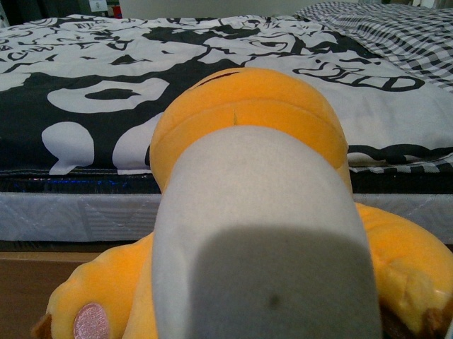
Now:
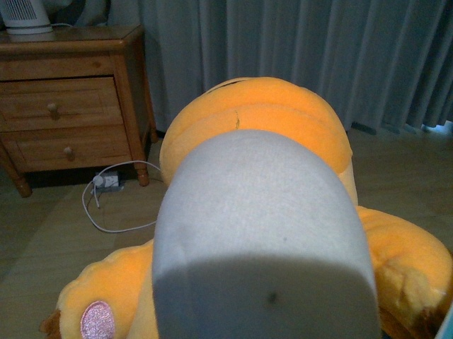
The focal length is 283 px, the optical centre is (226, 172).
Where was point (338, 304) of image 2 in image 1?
on the gripper
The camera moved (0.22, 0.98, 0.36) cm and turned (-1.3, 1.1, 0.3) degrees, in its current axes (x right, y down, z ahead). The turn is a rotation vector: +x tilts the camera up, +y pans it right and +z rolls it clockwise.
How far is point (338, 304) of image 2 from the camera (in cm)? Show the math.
Same point in image 1: it moves with the camera, so can't triangulate
Estimated depth: about 6.9 cm
